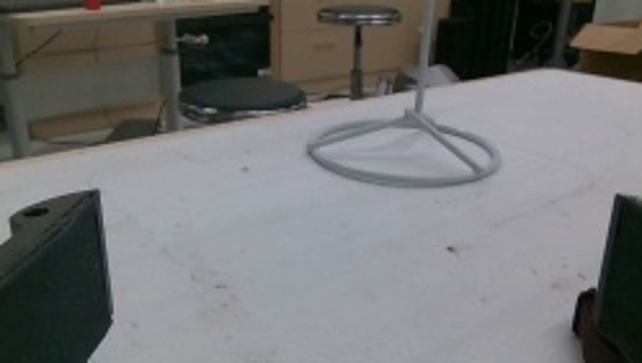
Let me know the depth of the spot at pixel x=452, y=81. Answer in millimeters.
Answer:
Maybe 2538 mm.
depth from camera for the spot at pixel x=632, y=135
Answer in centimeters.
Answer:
I'd estimate 47.2 cm.
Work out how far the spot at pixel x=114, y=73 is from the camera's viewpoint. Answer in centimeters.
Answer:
About 188.0 cm from the camera.
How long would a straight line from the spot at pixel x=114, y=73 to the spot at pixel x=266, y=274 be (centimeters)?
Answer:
Just about 181.0 cm.
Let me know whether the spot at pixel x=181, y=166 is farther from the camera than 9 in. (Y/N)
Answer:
Y
